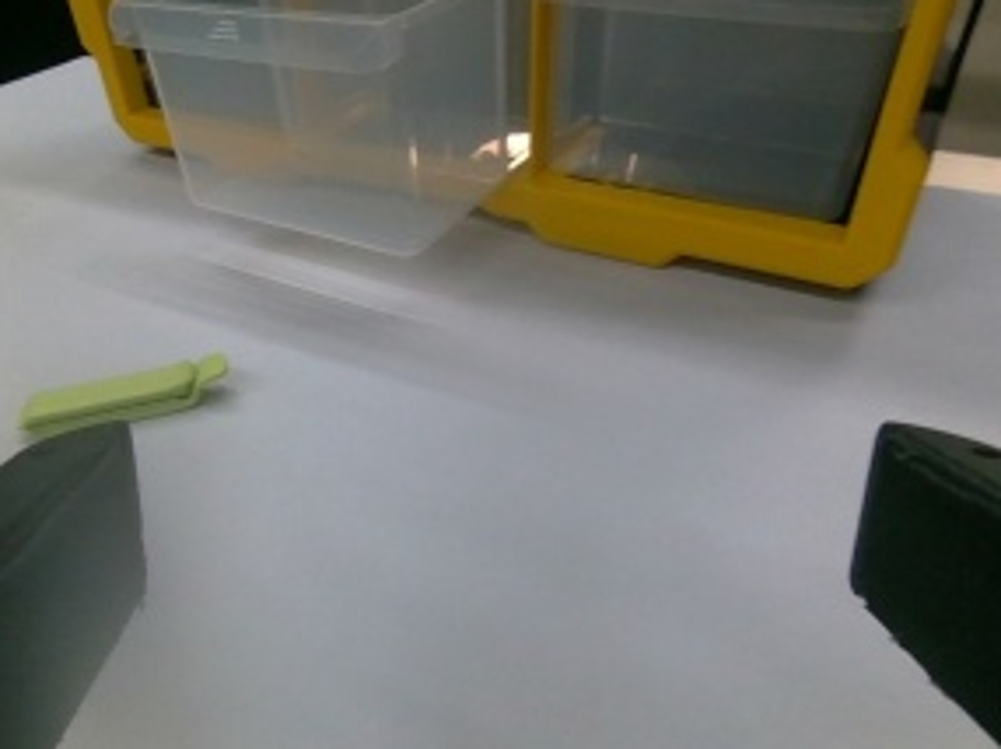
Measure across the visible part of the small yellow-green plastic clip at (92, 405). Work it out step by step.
True size ~ 6.3 cm
Edge pixels: (21, 421), (223, 377)
Size in the image = sqrt((223 - 21)**2 + (421 - 377)**2) = 207 px
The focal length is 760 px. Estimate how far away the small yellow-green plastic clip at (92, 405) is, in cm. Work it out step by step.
Distance from the camera = focal length * true size / size in the image = 760 * 6.3 / 207 = 23.1 cm
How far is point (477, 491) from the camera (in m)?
0.208
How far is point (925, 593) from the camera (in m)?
0.080
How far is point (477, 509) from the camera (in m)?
0.204
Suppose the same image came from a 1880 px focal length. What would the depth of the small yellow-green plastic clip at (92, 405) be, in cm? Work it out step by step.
Distance from the camera = focal length * true size / size in the image = 1880 * 6.3 / 207 = 57.2 cm
